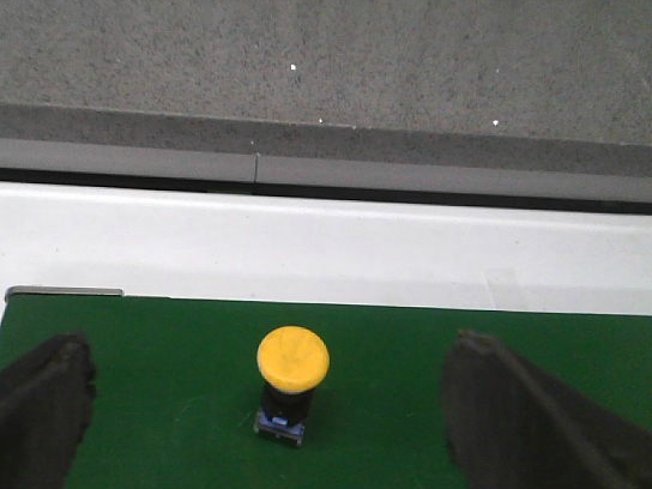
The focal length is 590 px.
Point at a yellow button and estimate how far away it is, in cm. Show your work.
Pixel: (294, 356)
Opposite edges: (258, 359), (328, 359)
Size in the image = 328 - 258 = 70 px
Physical size: about 3.8 cm
Depth = focal length * physical size / size in the image = 590 * 3.8 / 70 = 32.0 cm
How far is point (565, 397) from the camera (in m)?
0.081
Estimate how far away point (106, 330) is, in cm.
39.2
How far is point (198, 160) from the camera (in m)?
0.550
